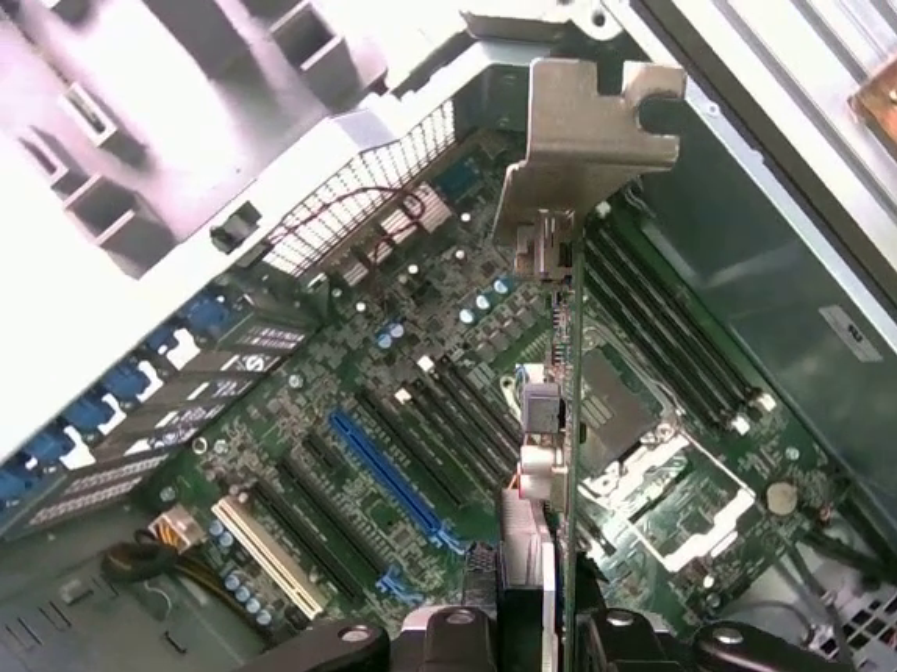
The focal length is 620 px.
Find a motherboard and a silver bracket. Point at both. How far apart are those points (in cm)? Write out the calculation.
Motherboard: pixel (338, 496), depth ~ 36.1 cm
Silver bracket: pixel (588, 141), depth ~ 9.5 cm
Offset in the image plane ~ 15.0 cm
Depth offset = 36.1 - 9.5 = 26.6 cm
Distance = sqrt(offset in the image plane**2 + depth offset**2) = sqrt(15.0**2 + 26.6**2) = 30.5 cm
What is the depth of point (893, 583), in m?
0.375
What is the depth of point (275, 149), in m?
0.373
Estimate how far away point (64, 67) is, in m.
0.365
